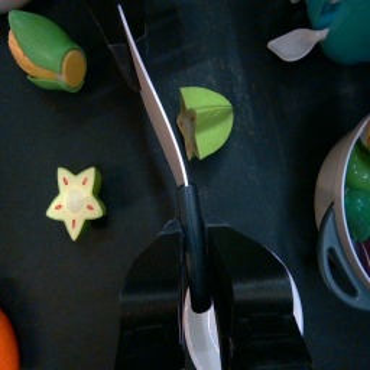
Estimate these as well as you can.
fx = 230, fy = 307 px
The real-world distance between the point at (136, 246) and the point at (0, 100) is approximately 17 cm.
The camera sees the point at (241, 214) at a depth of 20 cm.
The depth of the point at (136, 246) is 20 cm.
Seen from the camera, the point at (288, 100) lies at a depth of 21 cm.
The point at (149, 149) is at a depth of 21 cm.
